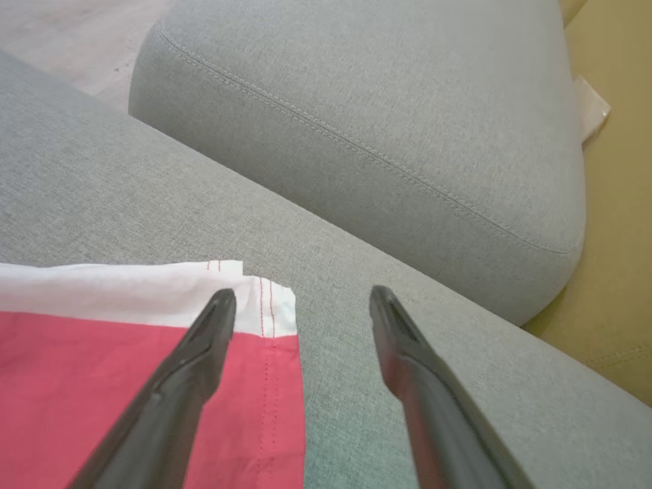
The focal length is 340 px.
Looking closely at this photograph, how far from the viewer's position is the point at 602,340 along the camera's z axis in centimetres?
35.1

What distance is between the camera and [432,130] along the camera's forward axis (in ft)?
1.175

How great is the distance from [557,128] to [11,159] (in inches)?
22.24

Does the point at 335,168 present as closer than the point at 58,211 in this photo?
No

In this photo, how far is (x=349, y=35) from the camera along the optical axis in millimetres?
390

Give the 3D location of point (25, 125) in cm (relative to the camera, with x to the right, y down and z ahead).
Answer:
(-17.7, -7.1, 18.5)

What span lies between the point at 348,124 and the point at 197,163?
6.72 inches

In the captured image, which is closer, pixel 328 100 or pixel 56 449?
pixel 56 449

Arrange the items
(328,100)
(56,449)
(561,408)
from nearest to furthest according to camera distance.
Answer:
(56,449), (561,408), (328,100)

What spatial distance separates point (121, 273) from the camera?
4.95 inches

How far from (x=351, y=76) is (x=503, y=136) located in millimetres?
180

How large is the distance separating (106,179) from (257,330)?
0.125 metres

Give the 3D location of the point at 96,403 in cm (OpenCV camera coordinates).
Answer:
(-7.9, 5.5, 10.4)

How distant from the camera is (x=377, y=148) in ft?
1.123

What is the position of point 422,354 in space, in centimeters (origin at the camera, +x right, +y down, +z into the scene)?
(2.3, 2.7, 8.1)

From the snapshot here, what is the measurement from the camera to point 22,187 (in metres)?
0.158

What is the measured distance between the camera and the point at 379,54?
38.8 centimetres

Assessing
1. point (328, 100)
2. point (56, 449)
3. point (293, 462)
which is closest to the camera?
point (56, 449)

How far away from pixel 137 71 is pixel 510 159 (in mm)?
414

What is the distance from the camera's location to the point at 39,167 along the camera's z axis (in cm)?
16.9

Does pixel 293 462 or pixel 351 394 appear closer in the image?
pixel 293 462

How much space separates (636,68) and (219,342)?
2.498ft

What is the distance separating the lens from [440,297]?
23.5cm
